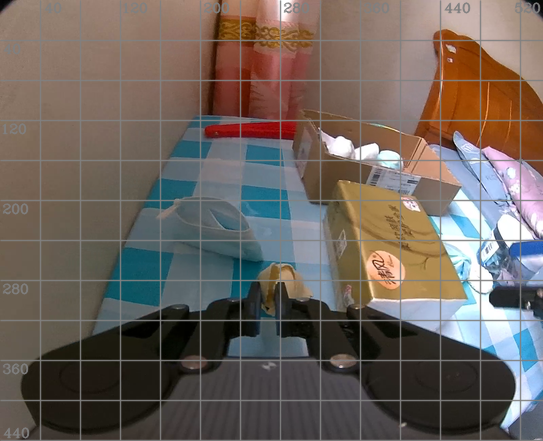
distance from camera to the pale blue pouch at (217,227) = 0.18 m
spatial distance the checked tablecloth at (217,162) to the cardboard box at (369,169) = 0.20 m
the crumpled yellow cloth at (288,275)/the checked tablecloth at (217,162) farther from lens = the checked tablecloth
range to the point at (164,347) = 0.07 m
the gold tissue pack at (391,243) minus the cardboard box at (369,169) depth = -0.08 m
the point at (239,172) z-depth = 0.32 m
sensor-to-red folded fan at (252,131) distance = 0.39 m
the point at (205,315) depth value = 0.09 m
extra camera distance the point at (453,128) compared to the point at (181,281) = 0.70 m
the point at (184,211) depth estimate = 0.20 m
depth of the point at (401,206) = 0.21 m
